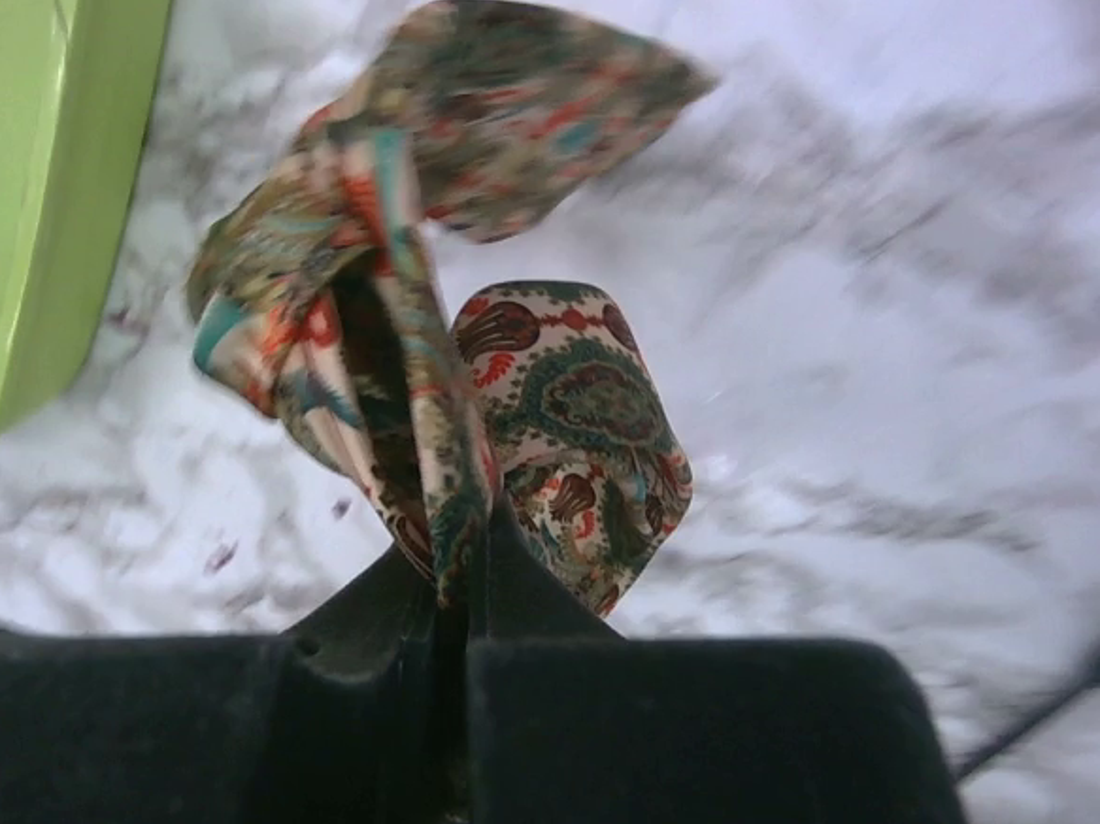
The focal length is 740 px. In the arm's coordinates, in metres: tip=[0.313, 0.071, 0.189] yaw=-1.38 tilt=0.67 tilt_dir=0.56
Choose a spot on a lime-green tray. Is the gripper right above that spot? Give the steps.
Lime-green tray: at (25, 49)
Where the gripper would land: (605, 350)
Gap right in the picture ≈ -0.279 m
Gap up in the picture ≈ 0.137 m
Picture right, in the arm's axes = (cos(yaw), sin(yaw)) = (cos(-1.38), sin(-1.38)) = (0.190, -0.982)
Picture up, in the arm's axes = (-sin(yaw), cos(yaw)) = (0.982, 0.190)
Move = gap right · picture right + gap up · picture up = -0.279 · (0.190, -0.982) + 0.137 · (0.982, 0.190) = (0.082, 0.300) m
New position = tip + move = (0.313, 0.071) + (0.082, 0.300) = (0.395, 0.371) m
Distance to move = √(0.082² + 0.300²) = 0.311 m
Lined up (within 0.02 m)? 0.311 ≥ 0.02, so no
